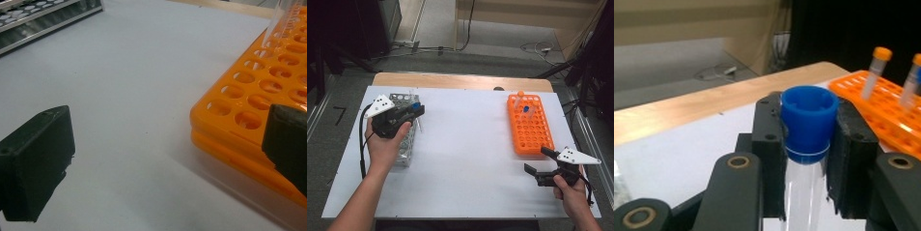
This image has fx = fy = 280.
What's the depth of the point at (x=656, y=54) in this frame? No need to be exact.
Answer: 7 feet from the camera.
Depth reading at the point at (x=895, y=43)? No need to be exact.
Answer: 4 feet.
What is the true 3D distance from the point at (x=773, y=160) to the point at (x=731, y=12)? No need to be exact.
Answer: Just about 6 feet.
